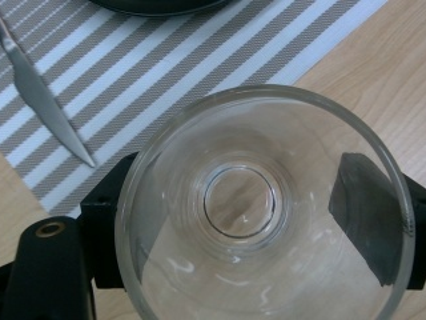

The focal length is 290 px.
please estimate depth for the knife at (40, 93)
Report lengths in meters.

0.229

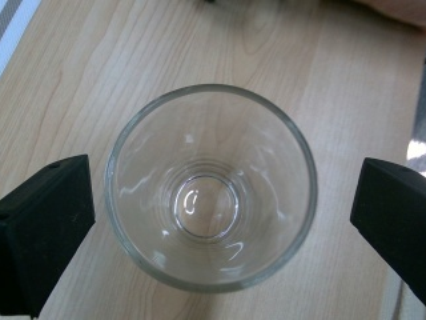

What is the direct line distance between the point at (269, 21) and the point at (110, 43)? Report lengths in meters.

0.123

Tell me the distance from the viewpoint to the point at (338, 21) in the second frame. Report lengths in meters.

0.228

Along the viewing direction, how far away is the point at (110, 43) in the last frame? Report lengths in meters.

0.217

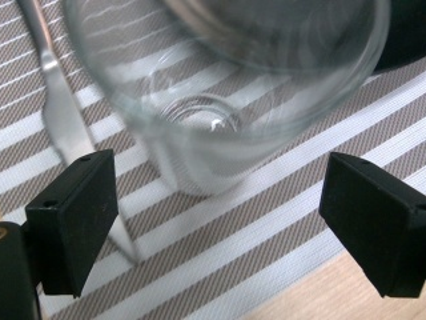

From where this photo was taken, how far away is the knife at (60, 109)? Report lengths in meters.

0.155

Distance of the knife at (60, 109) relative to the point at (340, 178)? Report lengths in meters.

0.143

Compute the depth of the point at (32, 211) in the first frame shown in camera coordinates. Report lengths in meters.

0.222

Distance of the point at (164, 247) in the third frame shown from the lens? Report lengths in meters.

0.147

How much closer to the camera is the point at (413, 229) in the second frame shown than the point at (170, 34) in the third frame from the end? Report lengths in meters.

0.150

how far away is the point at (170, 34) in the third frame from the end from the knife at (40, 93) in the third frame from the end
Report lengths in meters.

0.111

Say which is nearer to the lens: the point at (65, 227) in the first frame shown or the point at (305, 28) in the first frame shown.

point at (65, 227) in the first frame shown

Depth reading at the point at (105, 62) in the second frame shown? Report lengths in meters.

0.213

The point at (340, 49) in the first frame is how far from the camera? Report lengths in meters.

0.213

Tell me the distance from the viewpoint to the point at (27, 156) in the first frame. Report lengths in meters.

0.227

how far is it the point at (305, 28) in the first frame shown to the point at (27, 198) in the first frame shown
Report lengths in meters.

0.249

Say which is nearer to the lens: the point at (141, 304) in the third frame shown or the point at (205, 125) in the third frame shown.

point at (141, 304) in the third frame shown

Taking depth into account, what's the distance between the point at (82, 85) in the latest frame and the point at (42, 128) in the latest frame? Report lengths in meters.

0.033

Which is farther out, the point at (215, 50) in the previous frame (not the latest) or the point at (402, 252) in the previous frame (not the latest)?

point at (215, 50) in the previous frame (not the latest)

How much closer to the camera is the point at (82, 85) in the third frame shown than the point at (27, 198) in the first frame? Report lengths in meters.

0.062

